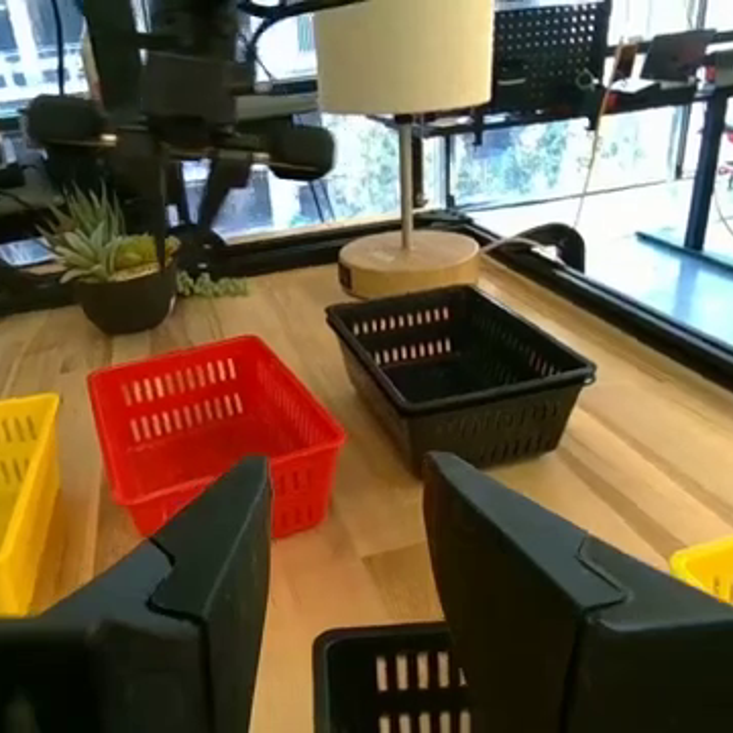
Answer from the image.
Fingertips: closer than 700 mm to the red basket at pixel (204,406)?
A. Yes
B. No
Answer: A. Yes
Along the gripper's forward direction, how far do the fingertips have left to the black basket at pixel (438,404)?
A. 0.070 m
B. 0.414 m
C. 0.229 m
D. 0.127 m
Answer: C. 0.229 m
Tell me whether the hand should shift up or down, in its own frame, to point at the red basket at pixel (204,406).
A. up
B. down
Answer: B. down
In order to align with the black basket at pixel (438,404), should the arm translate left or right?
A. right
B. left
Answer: A. right
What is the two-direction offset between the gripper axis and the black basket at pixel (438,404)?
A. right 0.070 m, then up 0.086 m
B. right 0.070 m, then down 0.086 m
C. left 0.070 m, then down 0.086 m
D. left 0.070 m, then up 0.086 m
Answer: B. right 0.070 m, then down 0.086 m
